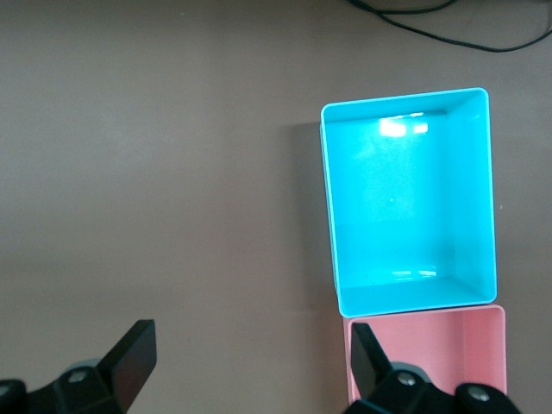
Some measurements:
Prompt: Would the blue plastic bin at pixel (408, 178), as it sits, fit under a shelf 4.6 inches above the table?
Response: yes

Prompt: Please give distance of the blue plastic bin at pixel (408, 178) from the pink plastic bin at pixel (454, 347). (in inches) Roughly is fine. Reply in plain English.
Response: Taking depth into account, the blue plastic bin at pixel (408, 178) and the pink plastic bin at pixel (454, 347) are 13 inches apart.

